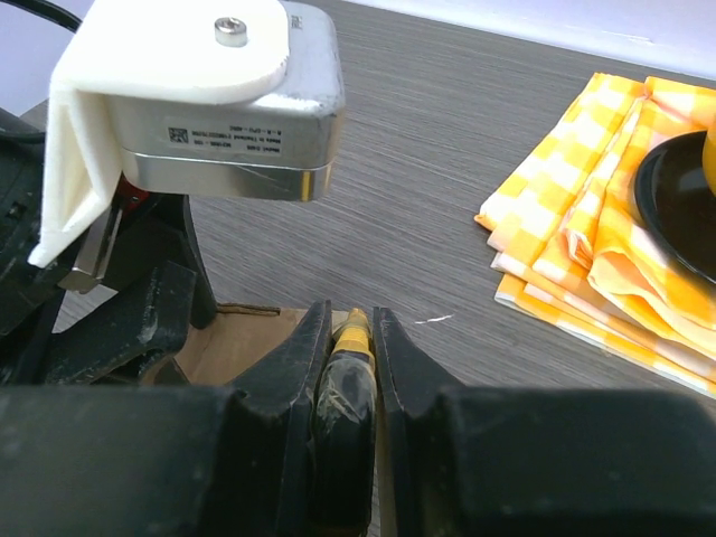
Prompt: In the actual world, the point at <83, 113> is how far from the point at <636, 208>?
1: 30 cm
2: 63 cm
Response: 1

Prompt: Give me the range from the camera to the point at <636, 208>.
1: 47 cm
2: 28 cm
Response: 2

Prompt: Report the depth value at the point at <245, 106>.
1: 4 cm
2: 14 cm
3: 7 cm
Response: 3

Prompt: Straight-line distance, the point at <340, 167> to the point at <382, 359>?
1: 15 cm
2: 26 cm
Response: 2

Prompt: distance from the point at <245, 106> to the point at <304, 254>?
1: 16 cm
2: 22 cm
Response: 2

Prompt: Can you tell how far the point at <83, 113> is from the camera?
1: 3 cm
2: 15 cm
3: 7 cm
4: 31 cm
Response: 3

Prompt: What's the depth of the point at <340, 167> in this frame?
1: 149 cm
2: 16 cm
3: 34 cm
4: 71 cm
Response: 3

